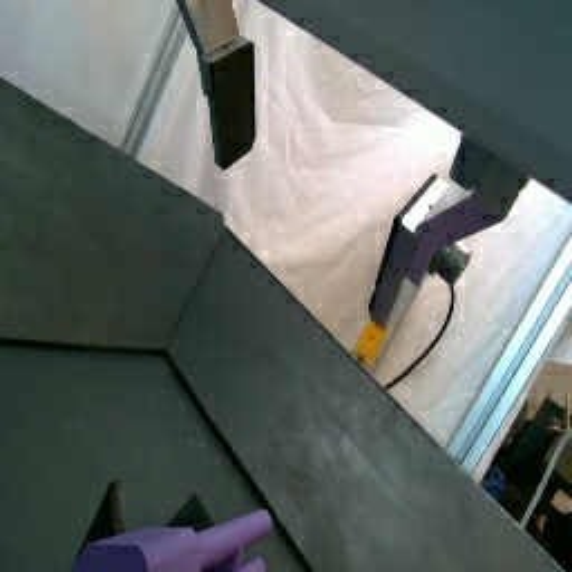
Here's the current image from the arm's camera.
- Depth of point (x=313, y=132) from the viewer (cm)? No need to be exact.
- about 72 cm
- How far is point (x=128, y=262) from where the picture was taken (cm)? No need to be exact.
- about 47 cm
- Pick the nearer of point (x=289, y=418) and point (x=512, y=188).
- point (x=512, y=188)
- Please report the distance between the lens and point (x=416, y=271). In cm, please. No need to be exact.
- about 11 cm
